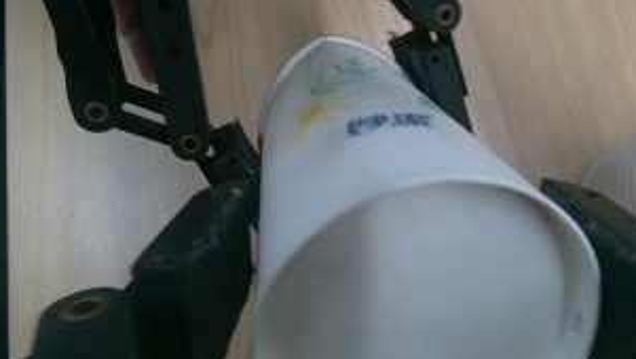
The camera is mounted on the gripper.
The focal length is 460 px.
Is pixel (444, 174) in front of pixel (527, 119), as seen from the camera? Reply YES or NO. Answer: YES
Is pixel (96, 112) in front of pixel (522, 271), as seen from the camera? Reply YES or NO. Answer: NO
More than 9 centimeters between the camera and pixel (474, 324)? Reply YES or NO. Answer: NO
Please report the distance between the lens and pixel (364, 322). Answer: 7.1 centimeters
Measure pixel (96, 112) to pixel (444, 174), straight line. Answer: 8.9 centimeters
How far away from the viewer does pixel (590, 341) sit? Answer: 7.1 centimeters
